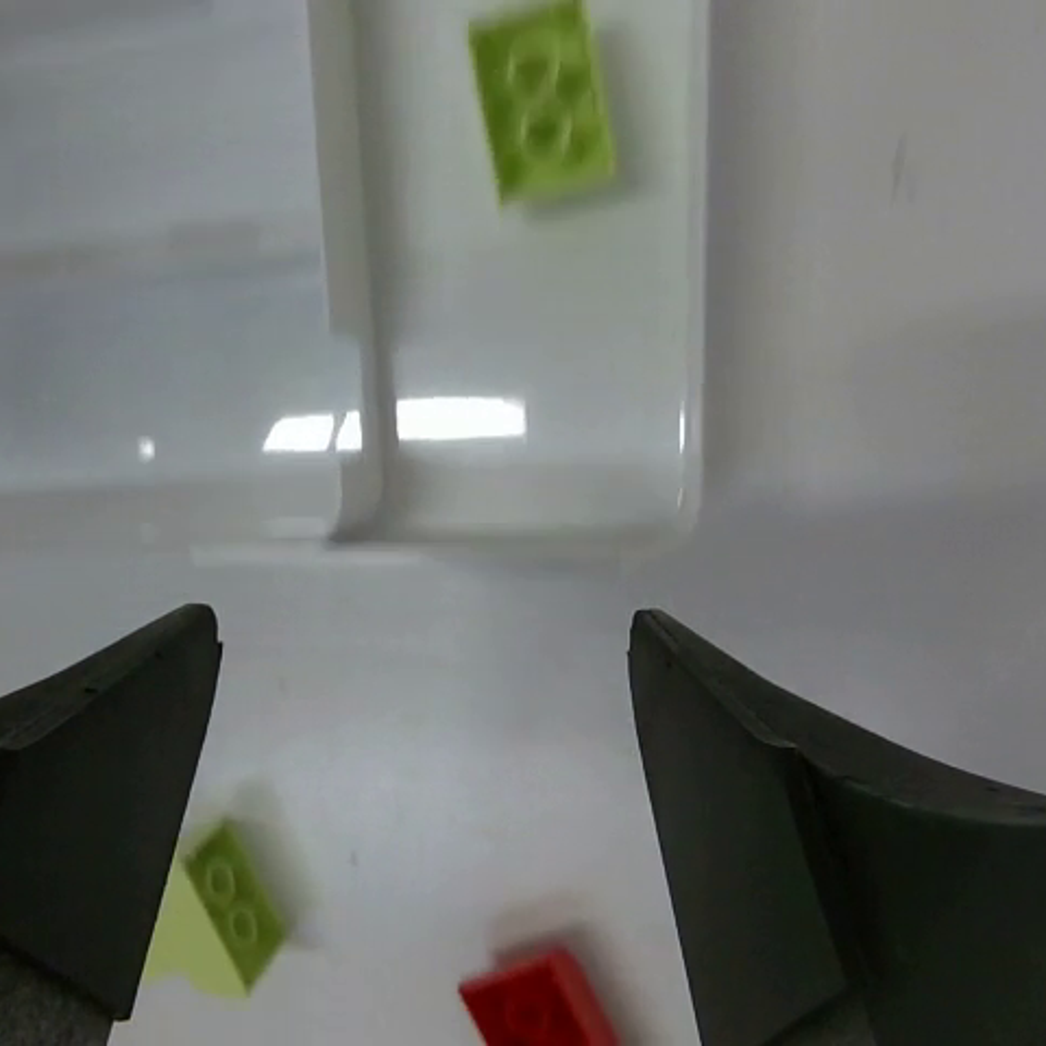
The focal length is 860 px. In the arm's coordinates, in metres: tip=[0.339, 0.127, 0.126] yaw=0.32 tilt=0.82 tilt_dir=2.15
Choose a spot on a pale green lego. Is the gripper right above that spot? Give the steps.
Pale green lego: at (548, 120)
Spot straight below the gripper: (528, 551)
Gap right in the image ≈ 0.008 m
Gap up in the image ≈ 0.113 m
Image right, in the arm's axes = (cos(yaw), sin(yaw)) = (cos(0.32), sin(0.32)) = (0.949, 0.315)
Image up, in the arm's axes = (-sin(yaw), cos(yaw)) = (-0.315, 0.949)
Move = gap right × image right + gap up × image up = 0.008 × (0.949, 0.315) + 0.113 × (-0.315, 0.949) = (-0.028, 0.110) m
Target = tip + move = (0.339, 0.127) + (-0.028, 0.110) = (0.311, 0.237) m
Distance to move = √((-0.028)² + 0.110²) = 0.114 m
Lined up (within 0.02 m)? 0.114 ≥ 0.02, so no
